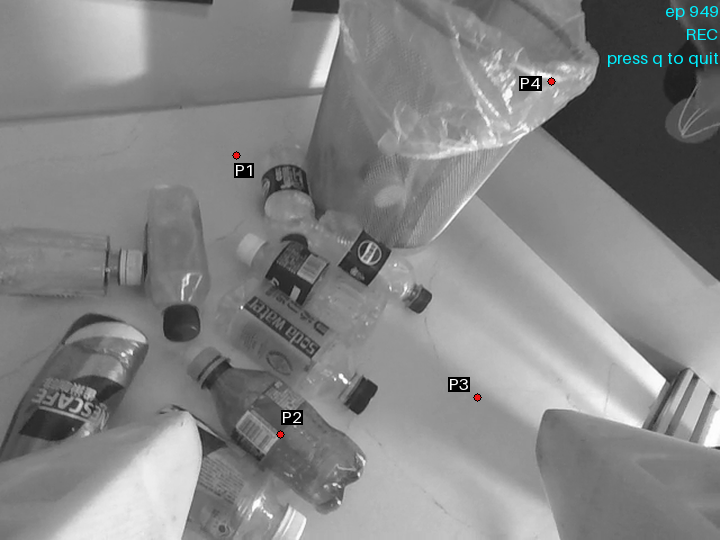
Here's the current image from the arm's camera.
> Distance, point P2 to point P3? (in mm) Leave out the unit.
249
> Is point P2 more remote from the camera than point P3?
no
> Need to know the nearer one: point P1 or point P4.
point P4
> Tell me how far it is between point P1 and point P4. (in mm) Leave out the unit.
393
